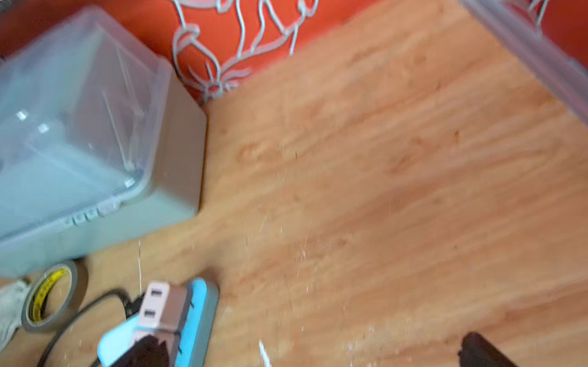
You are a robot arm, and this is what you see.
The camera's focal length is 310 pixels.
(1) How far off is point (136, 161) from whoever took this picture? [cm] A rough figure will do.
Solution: That's 36 centimetres.
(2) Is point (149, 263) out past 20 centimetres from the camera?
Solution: yes
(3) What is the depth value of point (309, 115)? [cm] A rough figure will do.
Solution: 45 centimetres.
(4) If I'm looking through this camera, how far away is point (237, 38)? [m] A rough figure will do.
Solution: Approximately 0.52 metres.
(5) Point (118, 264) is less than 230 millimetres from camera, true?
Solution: no
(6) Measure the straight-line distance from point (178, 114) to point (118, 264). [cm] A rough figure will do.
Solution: roughly 23 centimetres
